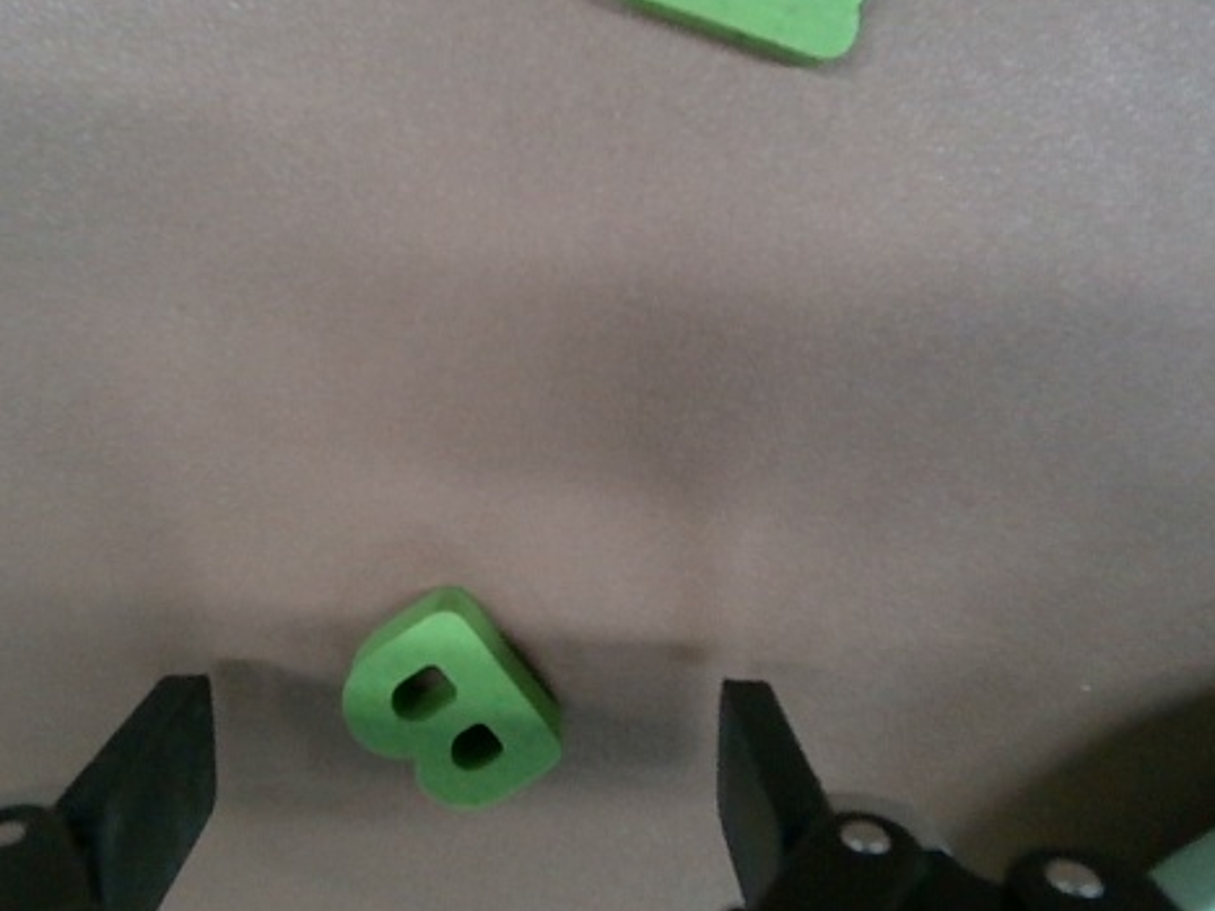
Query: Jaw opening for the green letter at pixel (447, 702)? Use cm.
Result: Somewhere near 3.3 cm.
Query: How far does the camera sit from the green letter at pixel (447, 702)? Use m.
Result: About 0.151 m.
